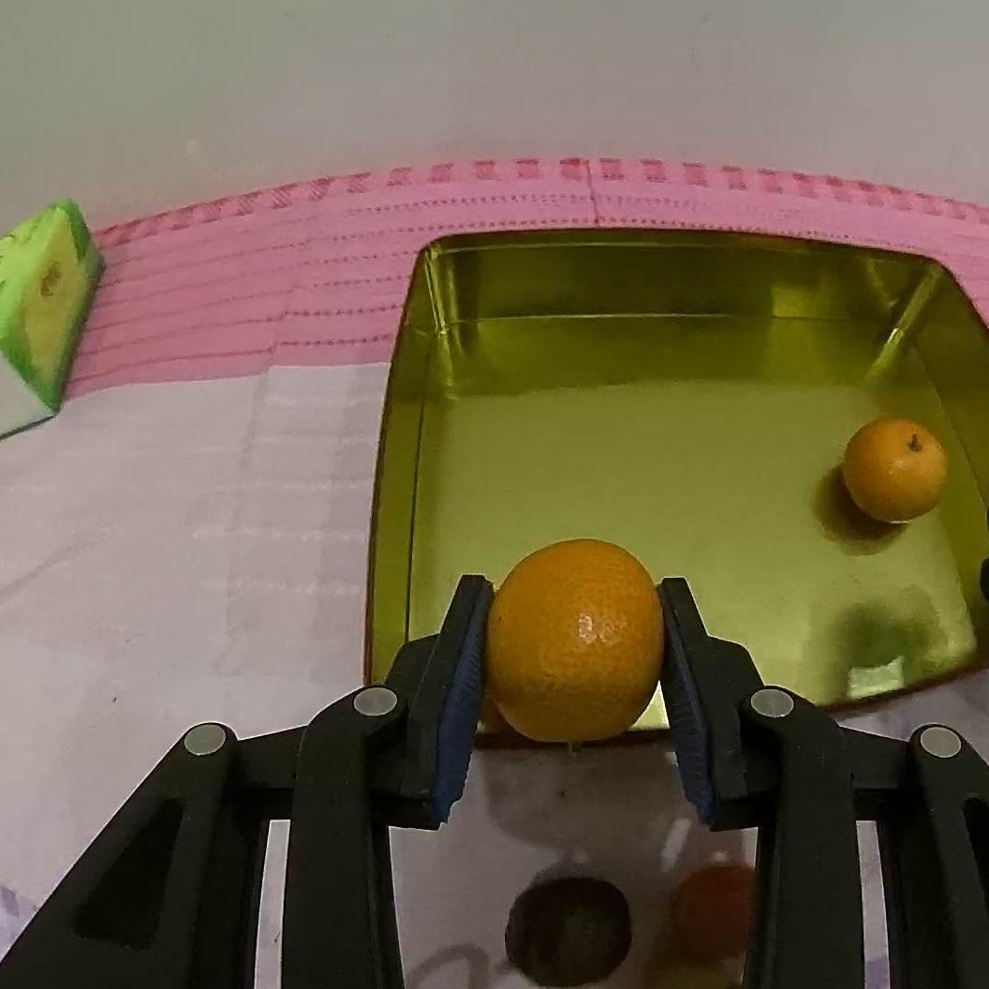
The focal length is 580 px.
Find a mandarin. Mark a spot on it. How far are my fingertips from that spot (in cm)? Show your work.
Where the fingertips would meet: at (570, 591), depth: about 13.1 cm
Mandarin: at (575, 638), depth: about 9.3 cm
Ahead = object depth - fingertip depth = 9.3 - 13.1 = -3.8 cm
Right of the fingertips: about 0.1 cm
Down from the fingertips: about -0.2 cm
Distance = sqrt(ahead^2 + right^2 + down^2) = sqrt((-3.8)^2 + 0.1^2 + (-0.2)^2) = 3.8 cm
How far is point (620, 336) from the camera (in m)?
0.241
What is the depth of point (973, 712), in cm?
15.2
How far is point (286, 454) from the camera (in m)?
0.203
